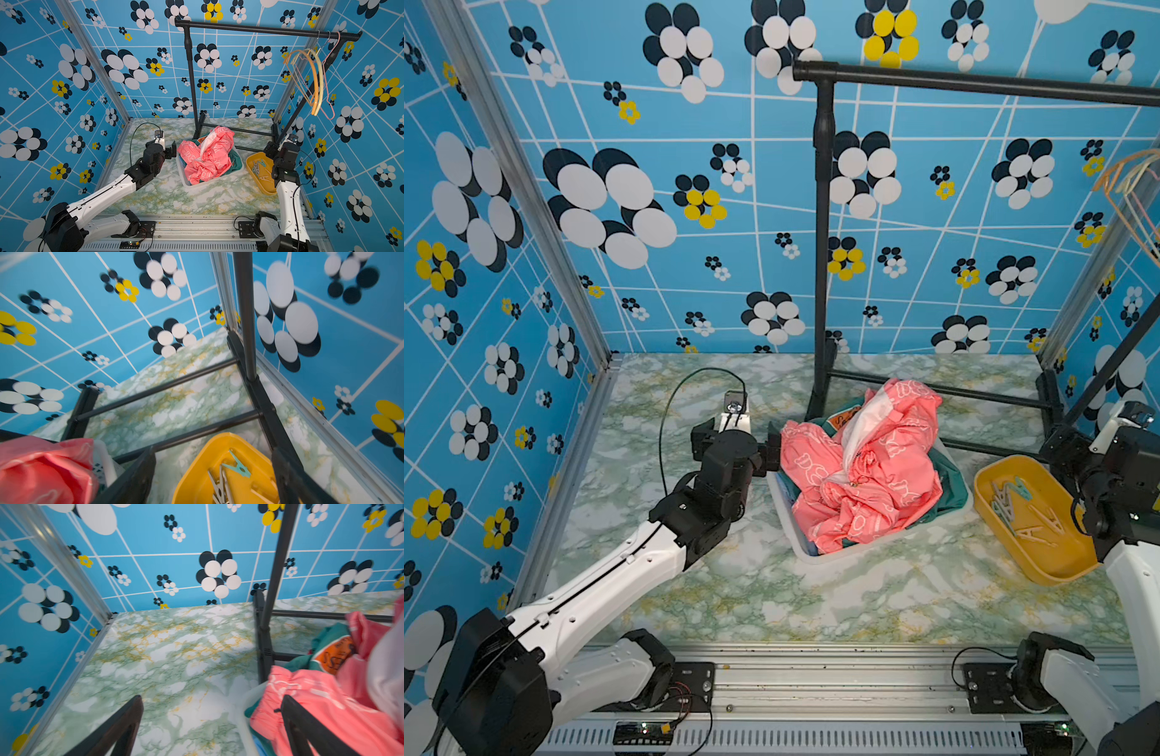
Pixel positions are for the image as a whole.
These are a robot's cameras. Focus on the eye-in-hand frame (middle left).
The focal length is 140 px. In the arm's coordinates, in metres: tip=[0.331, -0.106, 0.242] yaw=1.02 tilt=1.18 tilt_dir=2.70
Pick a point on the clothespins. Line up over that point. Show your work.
Clothespins: pixel (220, 485)
Where the gripper would land: (244, 486)
Gap right in the picture ≈ -0.042 m
Gap up in the picture ≈ 0.001 m
Picture right, in the arm's axes = (cos(yaw), sin(yaw)) = (cos(1.02), sin(1.02)) = (0.523, 0.852)
Picture up, in the arm's axes = (-sin(yaw), cos(yaw)) = (-0.852, 0.523)
Move = gap right * picture right + gap up * picture up = -0.042 * (0.523, 0.852) + 0.001 * (-0.852, 0.523) = (-0.023, -0.035) m
New position = tip + move = (0.331, -0.106) + (-0.023, -0.035) = (0.308, -0.141) m
Distance to move = sqrt((-0.023)^2 + (-0.035)^2) = 0.042 m
Already lined up (within 0.02 m)? 0.042 >= 0.02, so no
